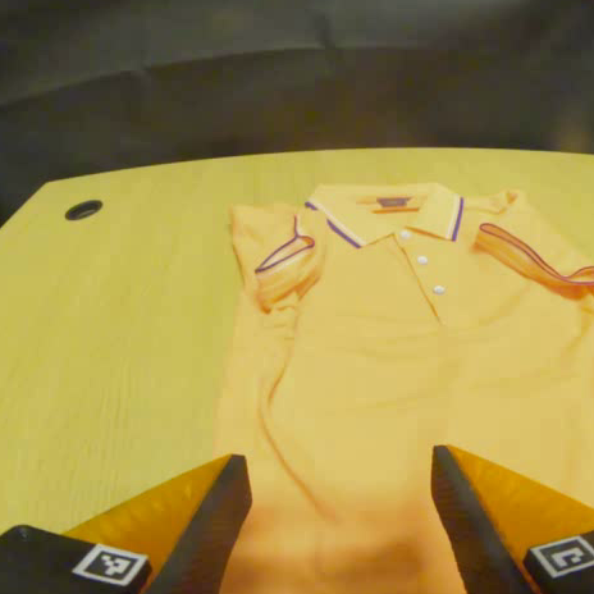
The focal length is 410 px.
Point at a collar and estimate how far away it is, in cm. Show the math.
Location: (350, 205)
Endpoints: (325, 215), (462, 214)
Span in the image = √((462 − 325)² + (215 − 214)²) = 137 px
Physical span ≈ 15.4 cm
Distance from the camera = focal length × physical span / span in the image = 410 × 15.4 / 137 = 46.1 cm
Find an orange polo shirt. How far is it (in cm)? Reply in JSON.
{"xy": [434, 330], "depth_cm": 30.4}
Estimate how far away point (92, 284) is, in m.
0.35
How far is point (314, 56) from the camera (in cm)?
59.1
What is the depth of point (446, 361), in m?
0.28
